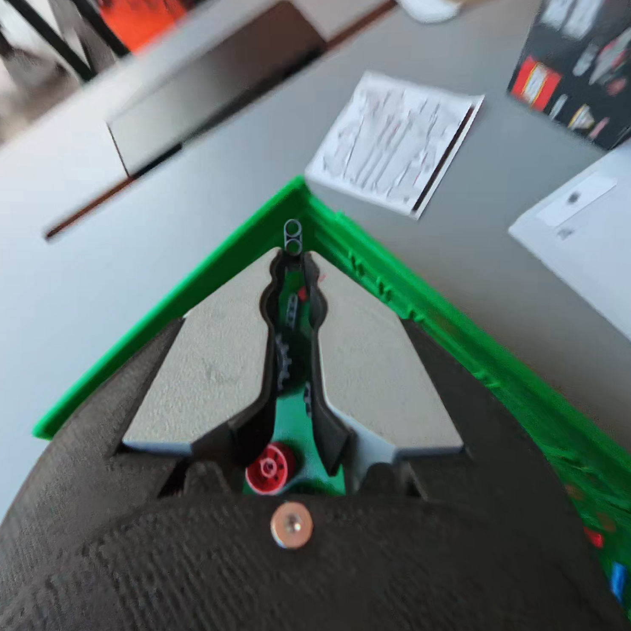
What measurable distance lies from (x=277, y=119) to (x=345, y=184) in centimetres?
10.5

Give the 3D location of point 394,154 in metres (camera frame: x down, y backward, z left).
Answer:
(-0.142, -0.291, -0.068)

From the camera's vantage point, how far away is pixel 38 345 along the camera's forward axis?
1.086ft

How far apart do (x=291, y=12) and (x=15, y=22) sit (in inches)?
96.93

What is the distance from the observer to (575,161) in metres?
0.260

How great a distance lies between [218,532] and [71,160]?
47.5 cm

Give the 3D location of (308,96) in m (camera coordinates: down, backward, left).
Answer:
(-0.220, -0.321, 0.008)

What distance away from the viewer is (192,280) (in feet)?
0.630

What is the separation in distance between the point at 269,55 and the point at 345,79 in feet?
0.316

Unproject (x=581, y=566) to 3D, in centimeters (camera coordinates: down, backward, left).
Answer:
(3.5, -5.5, -3.8)

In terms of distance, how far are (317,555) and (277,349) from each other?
0.197m

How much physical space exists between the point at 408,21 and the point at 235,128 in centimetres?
19.6

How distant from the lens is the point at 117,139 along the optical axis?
1.193 feet

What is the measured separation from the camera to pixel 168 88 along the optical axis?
36.3 cm

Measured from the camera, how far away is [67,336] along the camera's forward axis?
326mm

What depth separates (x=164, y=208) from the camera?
332mm

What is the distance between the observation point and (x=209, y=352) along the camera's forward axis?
8.4 centimetres

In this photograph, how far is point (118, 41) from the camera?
4.299ft
